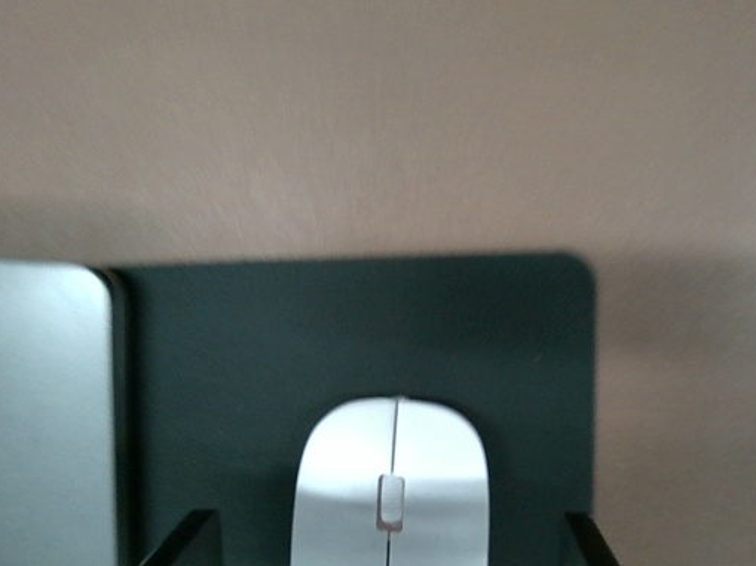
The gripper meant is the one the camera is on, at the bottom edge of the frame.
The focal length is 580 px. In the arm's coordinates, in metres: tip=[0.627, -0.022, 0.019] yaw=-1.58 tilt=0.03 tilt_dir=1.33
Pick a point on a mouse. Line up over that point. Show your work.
Mouse: at (389, 505)
Going straight down, the gripper lands at: (393, 526)
Offset right in the picture ≈ -0.002 m
Offset up in the picture ≈ 0.006 m
Picture right, in the arm's axes = (cos(yaw), sin(yaw)) = (cos(-1.58), sin(-1.58)) = (-0.009, -1.000)
Picture up, in the arm's axes = (-sin(yaw), cos(yaw)) = (1.000, -0.009)
Move = offset right × picture right + offset up × picture up = -0.002 × (-0.009, -1.000) + 0.006 × (1.000, -0.009) = (0.006, 0.002) m
New position = tip + move = (0.627, -0.022) + (0.006, 0.002) = (0.633, -0.020) m
Distance to move = √(0.006² + 0.002²) = 0.006 m
Lined up before moving (within 0.02 m)? 0.006 < 0.02, so yes
